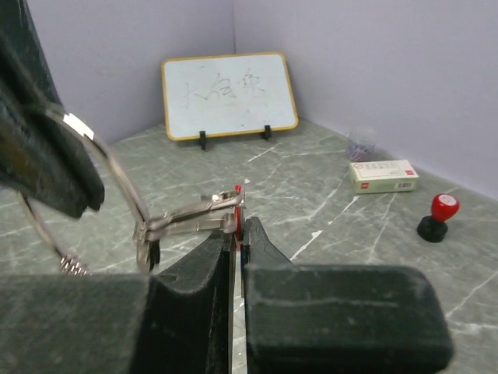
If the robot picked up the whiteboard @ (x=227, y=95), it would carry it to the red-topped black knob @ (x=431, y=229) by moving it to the right in the frame.
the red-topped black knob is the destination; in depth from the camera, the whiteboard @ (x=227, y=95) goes closer
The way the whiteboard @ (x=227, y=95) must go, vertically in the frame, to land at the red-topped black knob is down.
